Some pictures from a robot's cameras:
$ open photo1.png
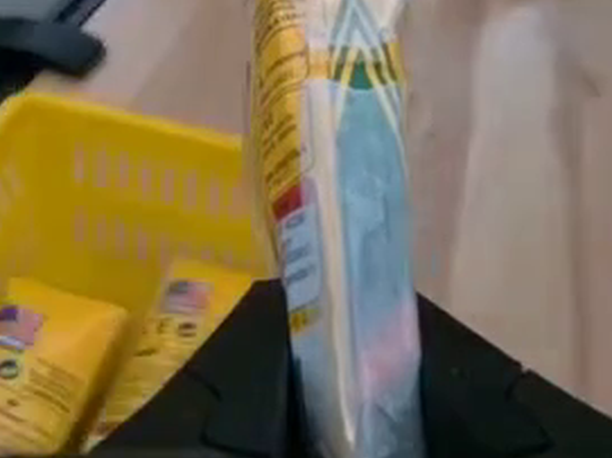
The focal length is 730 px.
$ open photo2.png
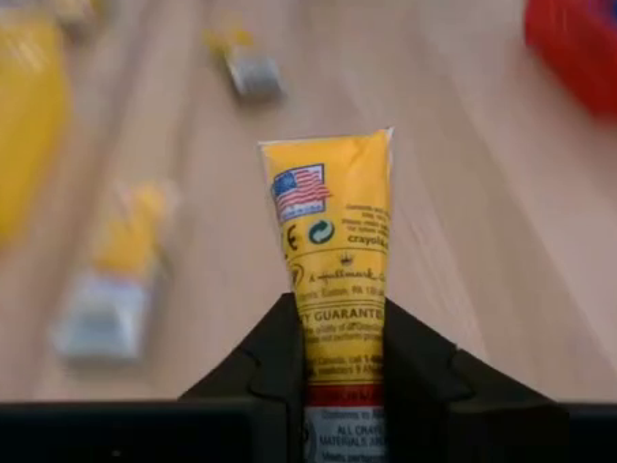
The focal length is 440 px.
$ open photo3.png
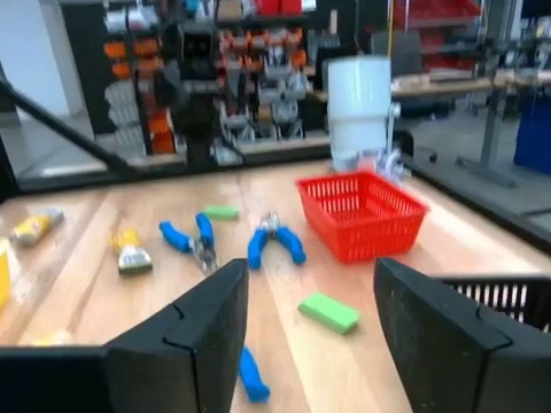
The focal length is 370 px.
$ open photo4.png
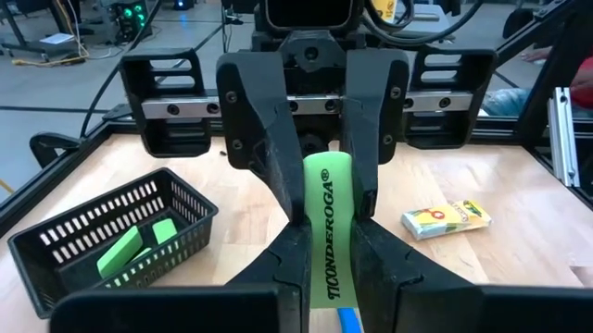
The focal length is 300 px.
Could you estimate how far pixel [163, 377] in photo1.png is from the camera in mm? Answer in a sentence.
Pixel [163, 377] in photo1.png lies at roughly 184 millimeters from the camera.
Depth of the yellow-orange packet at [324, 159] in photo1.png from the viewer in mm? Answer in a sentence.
The yellow-orange packet at [324, 159] in photo1.png sits 83 millimeters from the camera.
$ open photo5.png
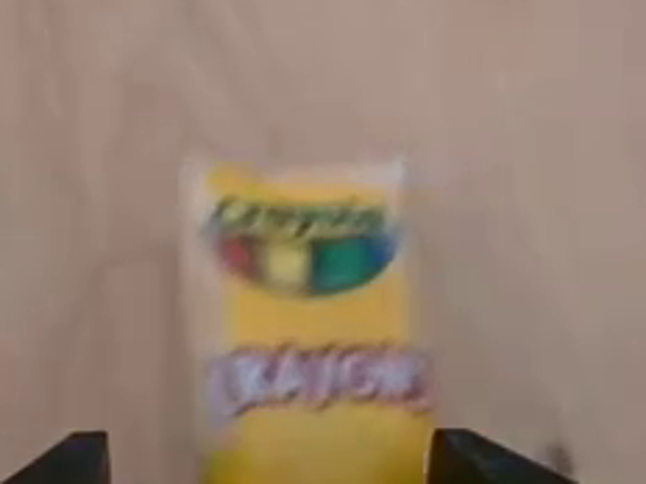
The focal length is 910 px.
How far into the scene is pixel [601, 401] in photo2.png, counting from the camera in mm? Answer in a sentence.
From where the picture was taken, pixel [601, 401] in photo2.png is about 172 millimeters away.
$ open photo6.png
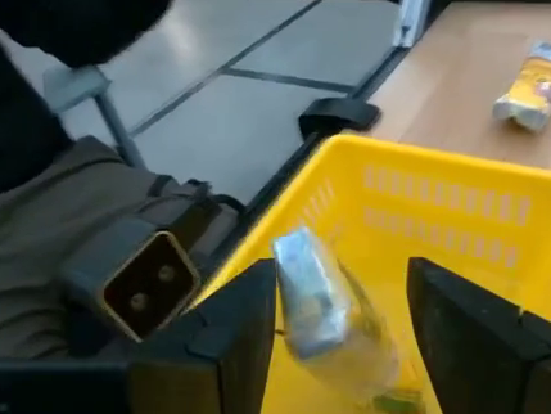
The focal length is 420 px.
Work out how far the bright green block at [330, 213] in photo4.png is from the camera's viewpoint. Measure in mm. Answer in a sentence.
The z-distance from the camera to the bright green block at [330, 213] in photo4.png is 100 millimeters.
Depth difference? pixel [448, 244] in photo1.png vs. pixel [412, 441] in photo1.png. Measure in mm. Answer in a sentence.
The range offset of pixel [448, 244] in photo1.png beyond pixel [412, 441] in photo1.png is 188 millimeters.
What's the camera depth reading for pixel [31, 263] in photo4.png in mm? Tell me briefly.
Pixel [31, 263] in photo4.png is at a depth of 261 millimeters.
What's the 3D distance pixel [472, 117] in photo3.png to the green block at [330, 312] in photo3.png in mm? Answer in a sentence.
The direct distance between pixel [472, 117] in photo3.png and the green block at [330, 312] in photo3.png works out to 4661 millimeters.
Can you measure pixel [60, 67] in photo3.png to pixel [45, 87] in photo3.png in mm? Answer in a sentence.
The real-world distance between pixel [60, 67] in photo3.png and pixel [45, 87] in photo3.png is approximately 267 millimeters.
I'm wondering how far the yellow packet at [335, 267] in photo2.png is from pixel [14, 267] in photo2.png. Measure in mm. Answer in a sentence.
Taking depth into account, pixel [14, 267] in photo2.png and the yellow packet at [335, 267] in photo2.png are 201 millimeters apart.
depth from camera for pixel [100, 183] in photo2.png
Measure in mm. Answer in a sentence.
Pixel [100, 183] in photo2.png lies at roughly 254 millimeters from the camera.
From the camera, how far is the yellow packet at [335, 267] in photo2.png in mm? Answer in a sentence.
The distance between the camera and the yellow packet at [335, 267] in photo2.png comes out to 86 millimeters.
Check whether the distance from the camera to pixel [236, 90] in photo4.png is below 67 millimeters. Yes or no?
no
